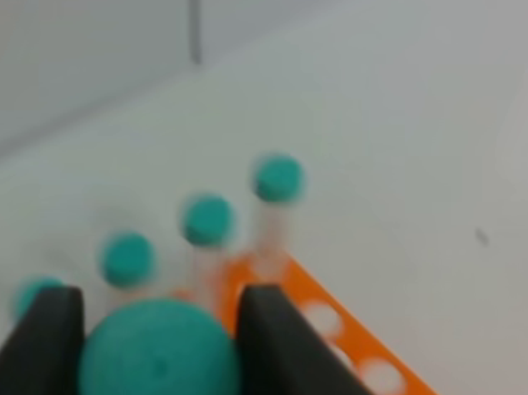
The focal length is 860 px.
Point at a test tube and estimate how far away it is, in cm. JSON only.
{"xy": [156, 377], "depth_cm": 10.7}
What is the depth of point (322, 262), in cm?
46.1
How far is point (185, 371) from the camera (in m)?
0.107
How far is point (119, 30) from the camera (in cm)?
53.1
